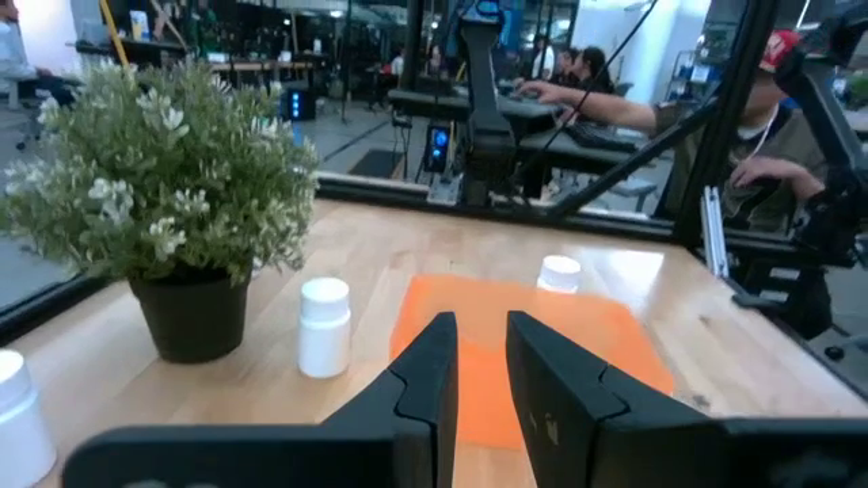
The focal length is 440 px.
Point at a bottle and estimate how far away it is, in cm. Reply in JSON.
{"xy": [323, 320], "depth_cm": 31.6}
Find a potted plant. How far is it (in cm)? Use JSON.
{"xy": [167, 198], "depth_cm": 24.7}
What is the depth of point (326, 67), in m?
4.582
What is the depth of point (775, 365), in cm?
42.6
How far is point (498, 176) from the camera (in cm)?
74.1
